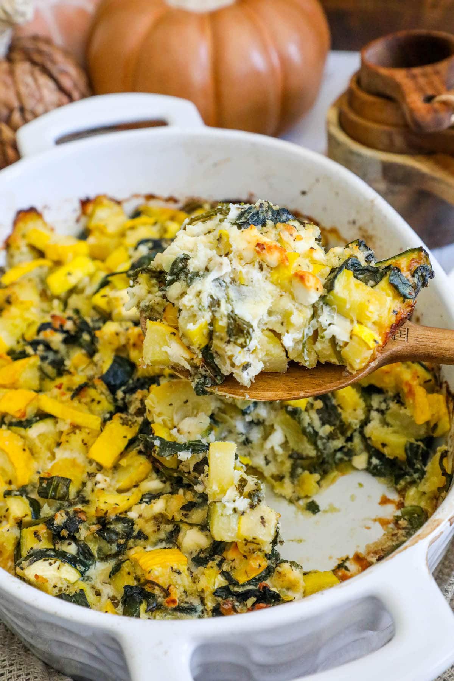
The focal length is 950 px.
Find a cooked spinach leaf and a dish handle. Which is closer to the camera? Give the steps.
Cooked spinach leaf: pixel (172, 446), depth ≈ 38.6 cm
Dish handle: pixel (103, 118), depth ≈ 49.9 cm
Compare the depths: 38.6 < 49.9
Closer: cooked spinach leaf
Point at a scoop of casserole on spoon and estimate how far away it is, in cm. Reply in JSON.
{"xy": [274, 304], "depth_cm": 35.3}
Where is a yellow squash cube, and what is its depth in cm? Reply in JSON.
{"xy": [220, 469], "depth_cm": 36.3}
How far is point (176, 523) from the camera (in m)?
0.381
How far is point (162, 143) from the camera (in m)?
0.500
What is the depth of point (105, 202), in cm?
50.7
